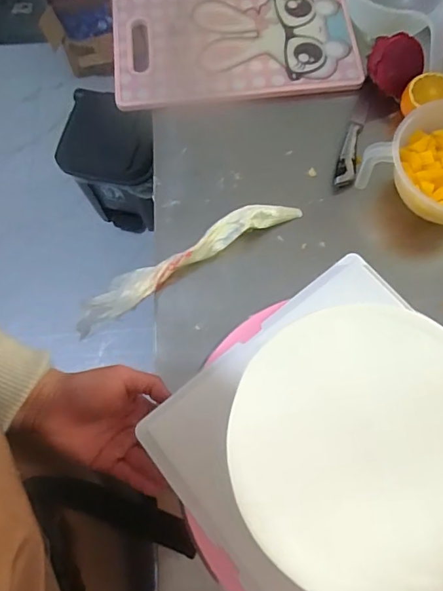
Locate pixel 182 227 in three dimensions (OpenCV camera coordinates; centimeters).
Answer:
(-5.1, -9.4, 66.4)

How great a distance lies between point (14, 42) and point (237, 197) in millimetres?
1459

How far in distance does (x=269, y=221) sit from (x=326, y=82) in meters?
0.243

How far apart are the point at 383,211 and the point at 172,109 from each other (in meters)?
0.328

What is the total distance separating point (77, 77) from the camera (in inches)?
62.69

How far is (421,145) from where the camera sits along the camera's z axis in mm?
592

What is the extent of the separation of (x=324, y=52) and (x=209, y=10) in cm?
19.1

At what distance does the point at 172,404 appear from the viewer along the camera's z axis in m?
0.445

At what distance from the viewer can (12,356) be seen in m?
0.449

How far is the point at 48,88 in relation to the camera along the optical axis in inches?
62.95

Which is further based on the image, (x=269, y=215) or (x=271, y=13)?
(x=271, y=13)

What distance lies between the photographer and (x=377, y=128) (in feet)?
2.351

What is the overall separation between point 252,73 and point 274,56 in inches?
1.76

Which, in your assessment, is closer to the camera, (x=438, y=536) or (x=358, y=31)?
(x=438, y=536)

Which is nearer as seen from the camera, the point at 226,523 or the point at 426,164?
the point at 226,523

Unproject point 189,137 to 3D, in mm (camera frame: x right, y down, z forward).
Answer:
(-43, -221, 680)

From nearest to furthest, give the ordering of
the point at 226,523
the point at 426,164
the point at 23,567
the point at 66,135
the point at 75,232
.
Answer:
the point at 23,567 < the point at 226,523 < the point at 426,164 < the point at 66,135 < the point at 75,232

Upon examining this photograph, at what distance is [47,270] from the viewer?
1.559 metres

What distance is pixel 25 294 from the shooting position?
157.8 centimetres

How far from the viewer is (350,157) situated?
25.68 inches

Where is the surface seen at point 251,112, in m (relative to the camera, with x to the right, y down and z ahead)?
(0.043, -0.259, 0.686)

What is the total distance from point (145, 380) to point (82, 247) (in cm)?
113.7

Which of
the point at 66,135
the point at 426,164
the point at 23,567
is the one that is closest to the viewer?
the point at 23,567
